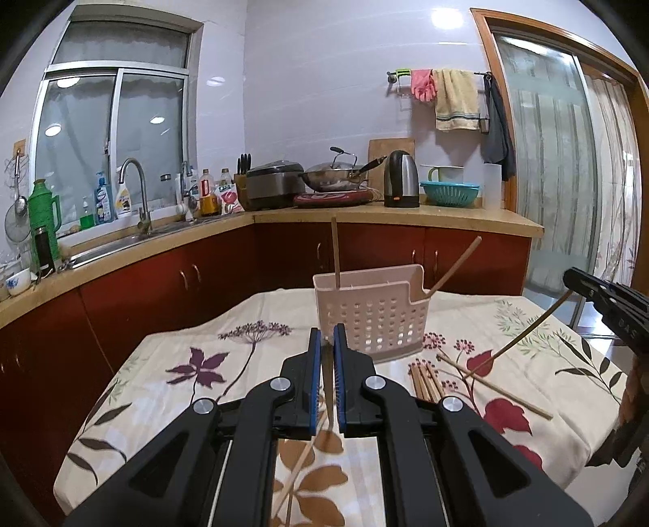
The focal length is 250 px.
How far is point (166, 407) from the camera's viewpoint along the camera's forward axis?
0.961 ft

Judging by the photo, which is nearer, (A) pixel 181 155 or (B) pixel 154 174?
(B) pixel 154 174

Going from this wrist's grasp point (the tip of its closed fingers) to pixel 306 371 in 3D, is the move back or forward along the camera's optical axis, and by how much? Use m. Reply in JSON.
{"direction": "back", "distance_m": 0.047}

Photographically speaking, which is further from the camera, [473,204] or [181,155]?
[181,155]

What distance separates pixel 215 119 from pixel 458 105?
4.901ft

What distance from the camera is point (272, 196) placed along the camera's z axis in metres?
1.147

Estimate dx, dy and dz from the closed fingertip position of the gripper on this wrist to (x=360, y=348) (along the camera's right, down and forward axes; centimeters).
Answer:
(5.6, 8.7, 25.6)

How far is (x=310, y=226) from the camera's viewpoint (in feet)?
3.125

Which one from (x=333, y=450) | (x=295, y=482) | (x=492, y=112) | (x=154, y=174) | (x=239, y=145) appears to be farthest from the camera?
(x=239, y=145)

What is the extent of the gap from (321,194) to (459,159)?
760 millimetres

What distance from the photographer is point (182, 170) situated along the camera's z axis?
1.154m

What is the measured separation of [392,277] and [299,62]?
5.465ft

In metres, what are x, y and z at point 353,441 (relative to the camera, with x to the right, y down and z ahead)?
(0.034, 0.210, 0.257)

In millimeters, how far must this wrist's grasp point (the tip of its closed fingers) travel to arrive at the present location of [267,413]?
71

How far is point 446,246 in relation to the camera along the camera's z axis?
0.744 m

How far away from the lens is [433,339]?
44.3cm

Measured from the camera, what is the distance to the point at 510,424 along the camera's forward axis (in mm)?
221

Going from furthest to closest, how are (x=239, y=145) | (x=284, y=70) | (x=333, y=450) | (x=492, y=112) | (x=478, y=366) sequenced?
(x=239, y=145)
(x=284, y=70)
(x=492, y=112)
(x=478, y=366)
(x=333, y=450)

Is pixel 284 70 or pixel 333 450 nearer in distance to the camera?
pixel 333 450

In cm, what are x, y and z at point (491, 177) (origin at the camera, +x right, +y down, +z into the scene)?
(72.7, -41.9, 86.0)

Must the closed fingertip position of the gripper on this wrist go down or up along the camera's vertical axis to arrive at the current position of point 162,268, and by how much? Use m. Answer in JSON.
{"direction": "up", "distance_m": 0.048}

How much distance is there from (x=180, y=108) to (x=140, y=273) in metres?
1.384

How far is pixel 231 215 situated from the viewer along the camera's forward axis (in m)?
1.105

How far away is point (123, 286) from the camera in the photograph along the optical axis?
55.7 cm

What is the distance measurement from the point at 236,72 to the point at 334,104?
91.7 cm

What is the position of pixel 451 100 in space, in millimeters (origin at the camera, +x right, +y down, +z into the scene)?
(615, -843, 883)

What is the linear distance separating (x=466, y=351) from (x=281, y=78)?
1852 millimetres
